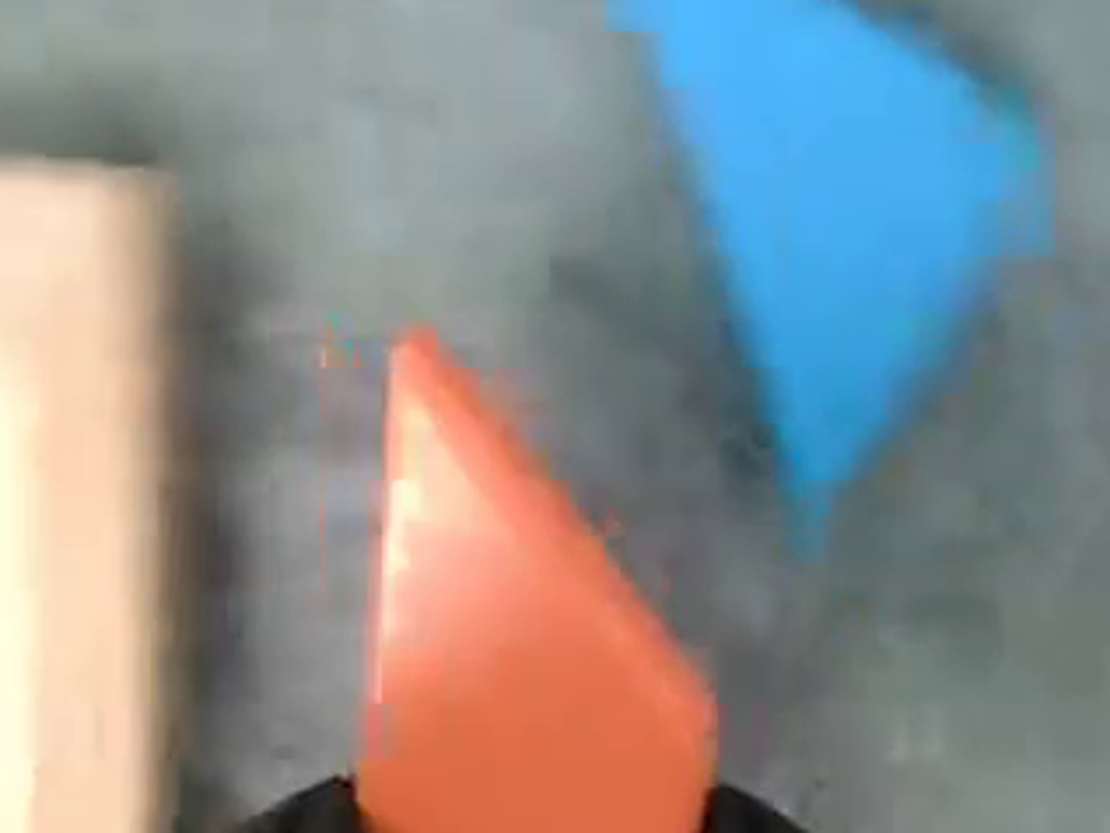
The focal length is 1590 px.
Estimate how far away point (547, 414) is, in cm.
13.3
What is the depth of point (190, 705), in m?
0.143
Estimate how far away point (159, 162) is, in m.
0.126
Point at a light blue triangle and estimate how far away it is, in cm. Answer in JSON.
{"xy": [838, 173], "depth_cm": 11.9}
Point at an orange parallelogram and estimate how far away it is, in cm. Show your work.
Position in the image: (523, 719)
Opposite edges: (357, 791), (699, 819)
Size in pixels = sqrt((699 - 357)^2 + (819 - 791)^2) = 343 px
Actual size ≈ 2.6 cm
Depth = focal length * actual size / size in pixels = 1590 * 2.6 / 343 = 12.1 cm
